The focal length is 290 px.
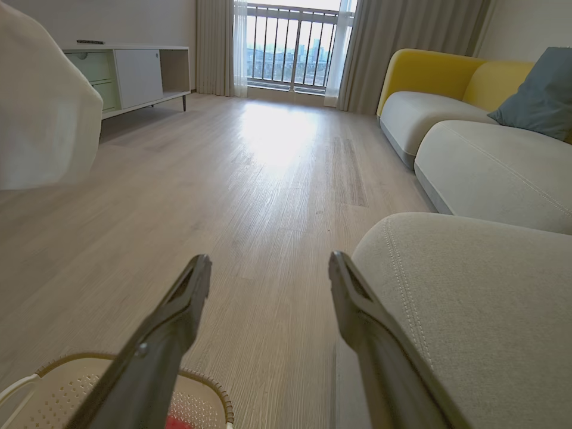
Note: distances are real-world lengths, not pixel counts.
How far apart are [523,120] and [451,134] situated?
0.436 m

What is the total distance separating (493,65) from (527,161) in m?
1.639

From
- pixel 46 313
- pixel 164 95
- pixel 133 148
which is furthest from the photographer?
pixel 164 95

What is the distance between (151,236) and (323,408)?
69.3 cm

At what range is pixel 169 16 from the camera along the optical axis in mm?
2546

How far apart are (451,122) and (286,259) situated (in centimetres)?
107.3

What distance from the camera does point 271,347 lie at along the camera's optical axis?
0.646 metres

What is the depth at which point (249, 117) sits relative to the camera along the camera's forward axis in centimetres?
254.9

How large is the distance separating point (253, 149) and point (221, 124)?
0.639m

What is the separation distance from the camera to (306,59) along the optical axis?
11.101ft

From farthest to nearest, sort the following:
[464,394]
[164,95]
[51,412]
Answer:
[164,95], [51,412], [464,394]

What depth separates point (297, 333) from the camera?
2.256ft

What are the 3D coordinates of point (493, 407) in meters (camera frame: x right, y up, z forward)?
(0.161, -0.151, 0.233)

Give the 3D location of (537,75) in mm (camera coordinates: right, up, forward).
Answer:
(1185, 658, 1424)

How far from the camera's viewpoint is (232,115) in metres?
2.522

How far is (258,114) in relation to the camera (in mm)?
2671

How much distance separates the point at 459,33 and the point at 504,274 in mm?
3572

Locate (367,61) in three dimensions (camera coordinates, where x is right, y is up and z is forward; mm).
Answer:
(872, 1632, 3196)

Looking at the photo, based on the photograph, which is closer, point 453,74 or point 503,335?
point 503,335

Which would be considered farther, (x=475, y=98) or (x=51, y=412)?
(x=475, y=98)

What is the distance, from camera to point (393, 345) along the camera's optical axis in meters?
0.070

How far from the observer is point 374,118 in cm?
302.5

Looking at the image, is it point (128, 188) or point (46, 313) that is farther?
point (128, 188)
